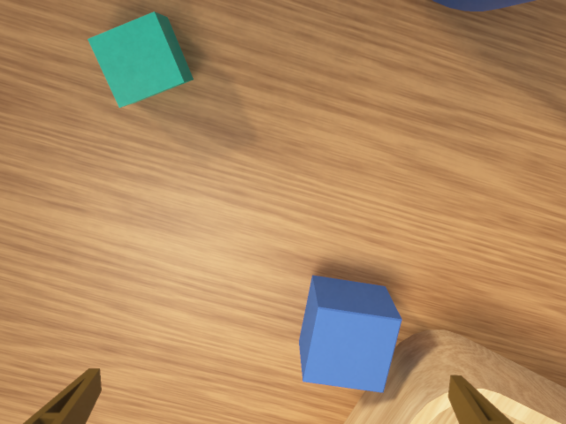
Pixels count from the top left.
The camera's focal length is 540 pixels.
(1) In this picture, how far from the camera is pixel (49,41), in cm? Tell me briefly.
Solution: Approximately 22.8 cm.
(2) In this picture, how far from the camera is pixel (353,347), in cm? Tell me briefly.
Solution: Approximately 23.0 cm.
(3) In this picture, how far from the camera is the block seen at (348,334), in cm? Tell me briefly.
Solution: Approximately 22.8 cm.
(4) In this picture, how far from the camera is pixel (174,37), in cm? Tell me briefly.
Solution: Approximately 22.4 cm.
(5) In this picture, how far from the camera is pixel (208,116), in cm? Tell me briefly.
Solution: Approximately 23.8 cm.
(6) In this picture, how far from the camera is pixel (327,230), in cm? Tell me briefly.
Solution: Approximately 25.3 cm.
